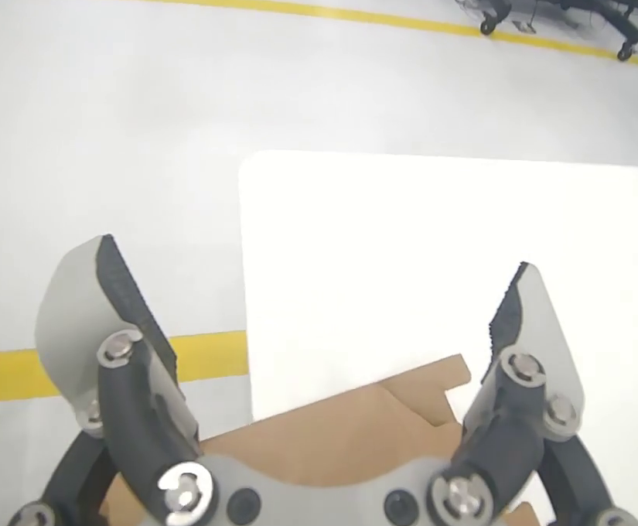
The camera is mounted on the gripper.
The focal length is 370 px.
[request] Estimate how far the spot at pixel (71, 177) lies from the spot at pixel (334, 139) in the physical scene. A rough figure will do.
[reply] About 775 millimetres.
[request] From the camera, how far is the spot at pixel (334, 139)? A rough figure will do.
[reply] About 1219 millimetres.
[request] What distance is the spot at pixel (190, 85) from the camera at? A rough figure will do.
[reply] About 1215 millimetres.
